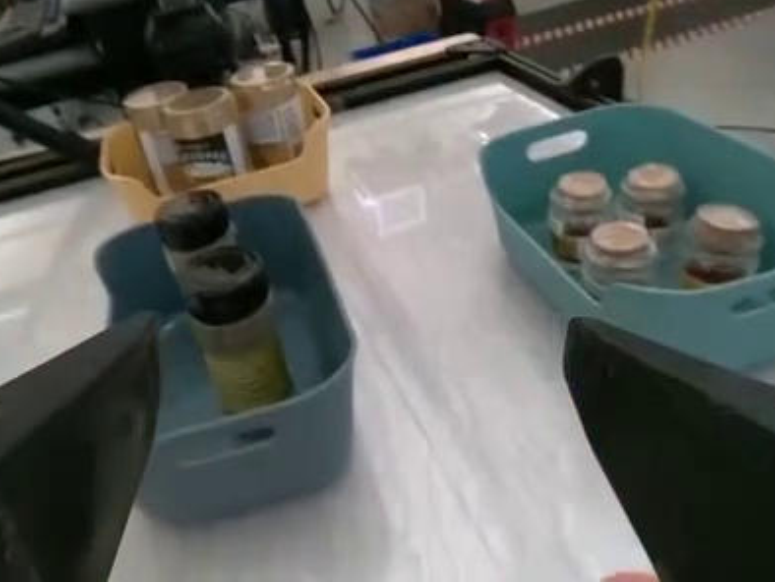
Give the two-axis move, ignoring depth, that centers the gripper on the dark-blue bin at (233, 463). I need it in centimeters.
=> left: 4.7 cm; down: 15.4 cm
i need the depth for the dark-blue bin
I need it in centimeters.
=> roughly 30.3 cm
